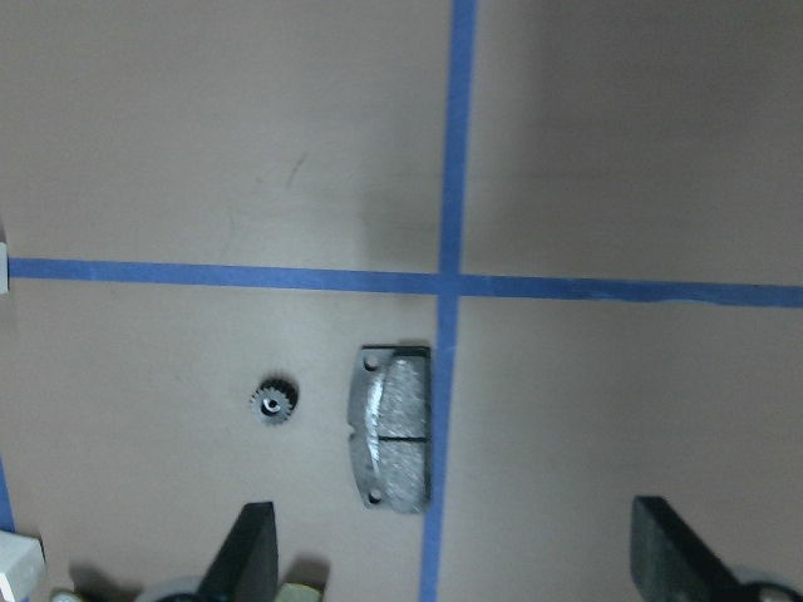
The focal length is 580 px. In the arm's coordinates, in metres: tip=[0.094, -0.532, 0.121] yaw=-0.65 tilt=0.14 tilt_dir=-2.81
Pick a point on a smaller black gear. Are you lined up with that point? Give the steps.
Smaller black gear: at (274, 400)
Spot straight below the gripper: (451, 366)
Gap right in the image: about -0.088 m
Gap up in the image: about -0.018 m
Image right, in the arm's axes = (cos(yaw), sin(yaw)) = (cos(-0.65), sin(-0.65)) = (0.796, -0.605)
Image up, in the arm's axes = (-sin(yaw), cos(yaw)) = (0.605, 0.796)
Move = gap right * image right + gap up * image up = -0.088 * (0.796, -0.605) + (-0.018) * (0.605, 0.796) = (-0.081, 0.039) m
Target = tip + move = (0.094, -0.532) + (-0.081, 0.039) = (0.013, -0.493) m
Length of the move = sqrt((-0.081)^2 + 0.039^2) = 0.090 m
Lined up (within 0.02 m)? 0.090 >= 0.02, so no
